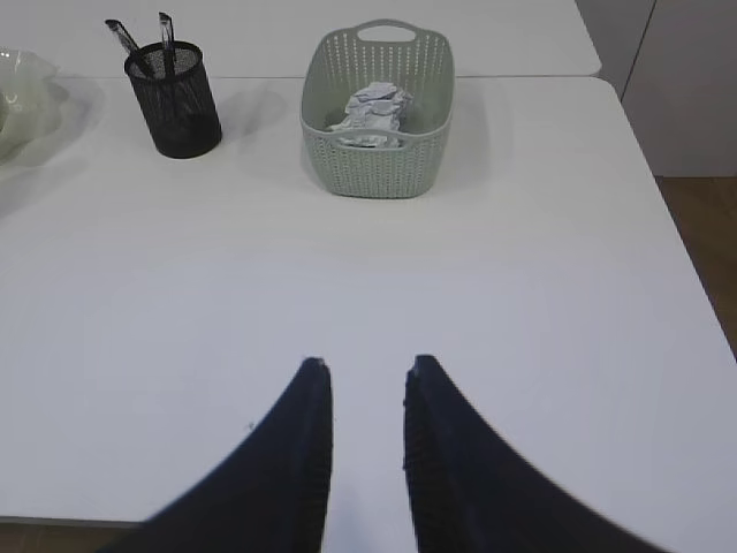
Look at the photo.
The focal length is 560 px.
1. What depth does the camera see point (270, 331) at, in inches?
19.5 in
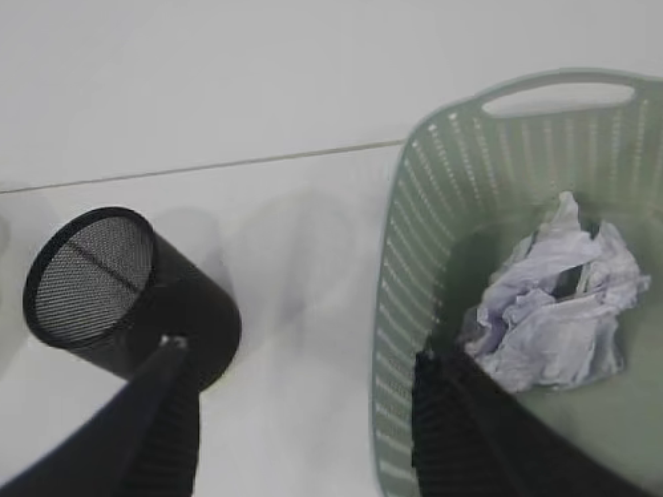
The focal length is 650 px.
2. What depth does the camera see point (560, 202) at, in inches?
14.5 in
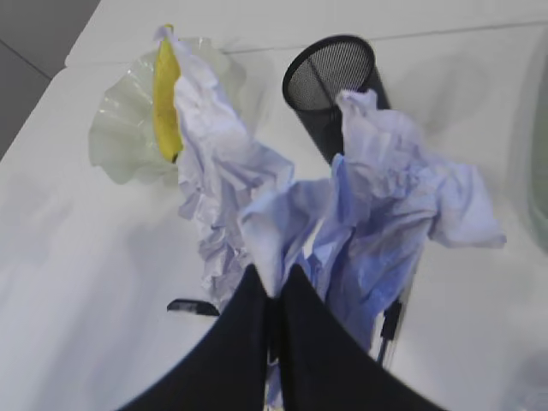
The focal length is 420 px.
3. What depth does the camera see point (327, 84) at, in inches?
16.6 in
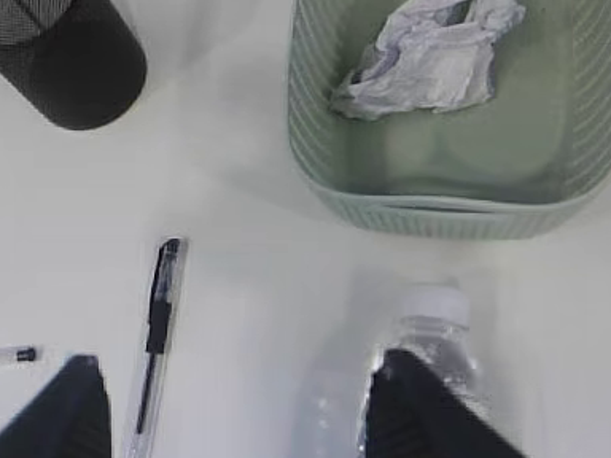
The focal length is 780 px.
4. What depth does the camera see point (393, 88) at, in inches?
16.8 in
